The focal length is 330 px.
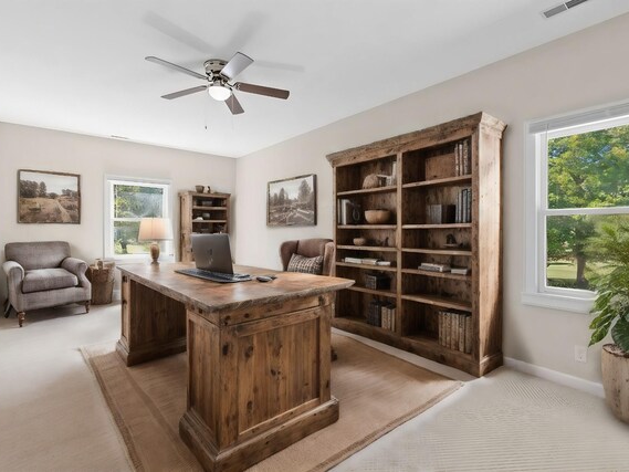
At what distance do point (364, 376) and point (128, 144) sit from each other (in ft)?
16.9

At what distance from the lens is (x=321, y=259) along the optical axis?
401 centimetres

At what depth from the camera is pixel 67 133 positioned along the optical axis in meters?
4.97

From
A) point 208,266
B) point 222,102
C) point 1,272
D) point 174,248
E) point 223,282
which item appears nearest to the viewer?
point 223,282

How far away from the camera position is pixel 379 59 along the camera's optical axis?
2791 millimetres

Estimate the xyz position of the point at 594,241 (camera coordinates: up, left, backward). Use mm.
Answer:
(-36, -1809, -2131)

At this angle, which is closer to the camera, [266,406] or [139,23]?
[266,406]

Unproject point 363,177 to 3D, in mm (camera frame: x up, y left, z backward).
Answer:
(701, -584, -3986)

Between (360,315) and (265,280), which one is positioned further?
(360,315)

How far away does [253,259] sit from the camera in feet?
19.9

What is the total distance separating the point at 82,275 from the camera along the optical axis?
14.5 ft

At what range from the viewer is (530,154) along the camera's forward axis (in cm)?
262

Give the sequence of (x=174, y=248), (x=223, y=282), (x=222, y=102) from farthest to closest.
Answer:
(x=174, y=248), (x=222, y=102), (x=223, y=282)

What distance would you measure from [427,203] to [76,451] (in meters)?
3.19

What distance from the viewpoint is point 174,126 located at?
464cm

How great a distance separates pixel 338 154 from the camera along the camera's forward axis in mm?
3772

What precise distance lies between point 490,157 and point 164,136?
14.9 feet

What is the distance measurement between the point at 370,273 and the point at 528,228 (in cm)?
162

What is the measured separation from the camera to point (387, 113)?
3.73 meters

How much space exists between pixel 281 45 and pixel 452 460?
116 inches

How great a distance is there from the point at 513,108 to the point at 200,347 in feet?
9.58

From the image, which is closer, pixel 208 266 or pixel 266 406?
pixel 266 406

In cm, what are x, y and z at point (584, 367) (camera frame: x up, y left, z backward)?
(-94, -193, -235)
